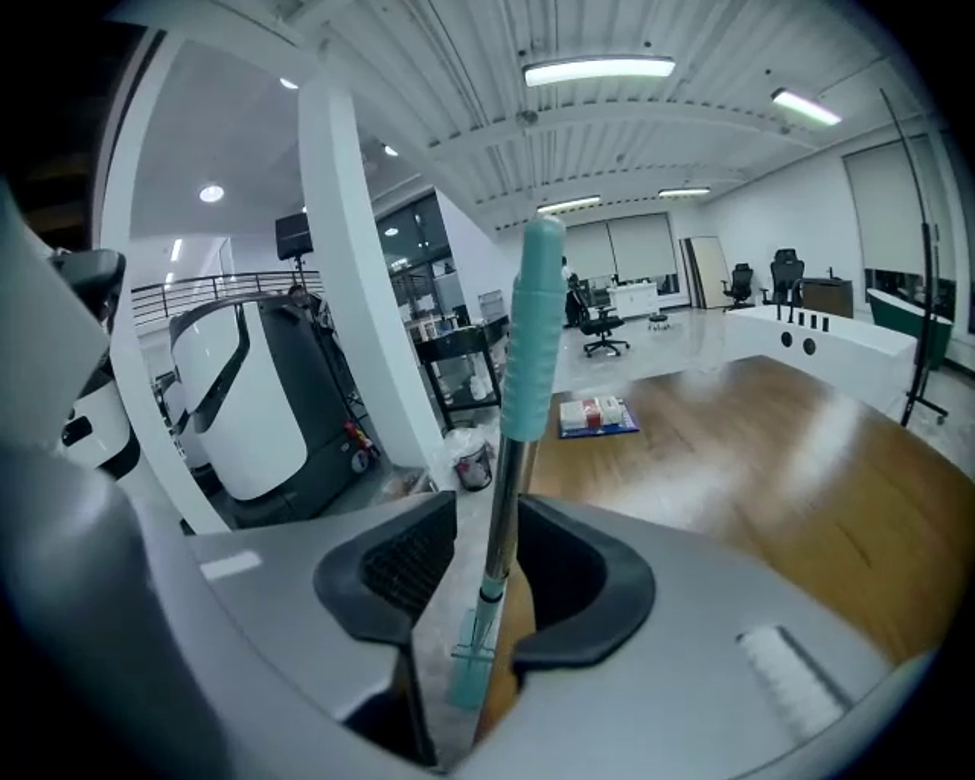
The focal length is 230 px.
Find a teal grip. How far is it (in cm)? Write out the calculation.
Pixel: (526, 407)
Edges: (510, 327), (559, 332)
Apparent size = √((559 - 510)² + (332 - 327)²) = 49 px
Real size ≈ 2.1 cm
Distance from the camera = focal length · real size / apparent size = 230 · 2.1 / 49 = 9.9 cm
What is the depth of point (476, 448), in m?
1.200
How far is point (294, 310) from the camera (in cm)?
89.5
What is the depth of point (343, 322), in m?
0.912
